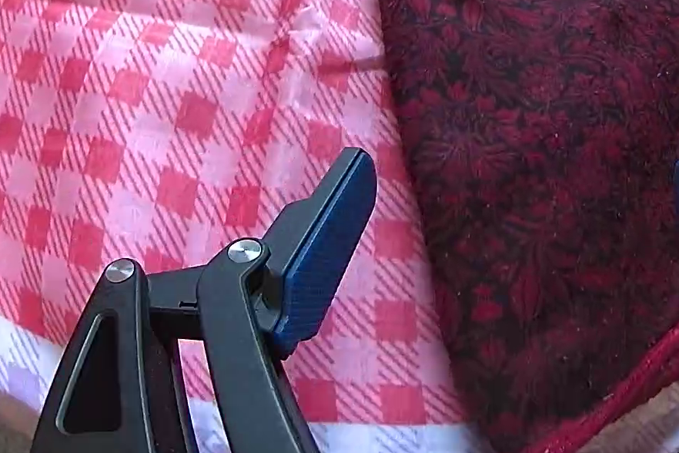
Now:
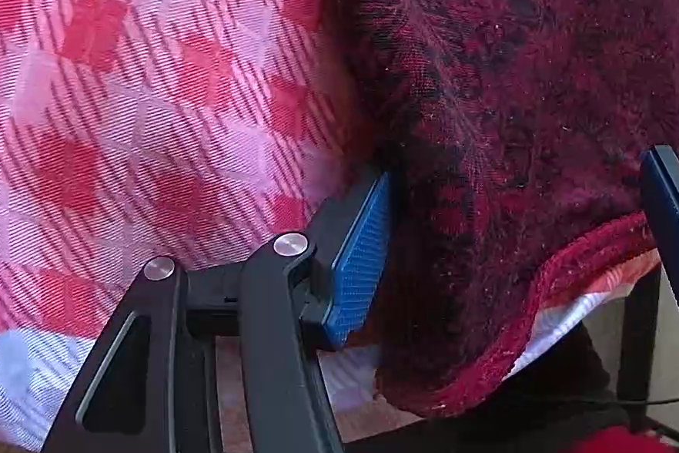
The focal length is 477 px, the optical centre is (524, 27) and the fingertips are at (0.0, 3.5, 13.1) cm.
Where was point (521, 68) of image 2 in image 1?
[589, 163]
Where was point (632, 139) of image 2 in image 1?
out of view
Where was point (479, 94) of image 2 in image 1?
[548, 197]
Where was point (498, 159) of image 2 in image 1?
[573, 244]
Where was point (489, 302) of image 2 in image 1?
[573, 367]
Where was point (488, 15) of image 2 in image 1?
[546, 130]
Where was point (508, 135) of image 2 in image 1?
[585, 221]
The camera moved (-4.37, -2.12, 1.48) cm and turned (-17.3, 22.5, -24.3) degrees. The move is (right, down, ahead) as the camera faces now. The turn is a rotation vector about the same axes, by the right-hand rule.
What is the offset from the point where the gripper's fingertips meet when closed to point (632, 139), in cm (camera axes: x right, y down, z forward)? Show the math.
Same point in image 1: out of view, so can't triangulate
Estimated depth ≈ 20.3 cm
Right of the camera ≈ 4.8 cm
Down from the camera ≈ 4.9 cm
Offset = (right, down, depth) - fingertips = (4.8, 4.9, 20.3) - (0.0, 3.5, 13.1) = (4.8, 1.4, 7.2) cm
Between the fingers? no
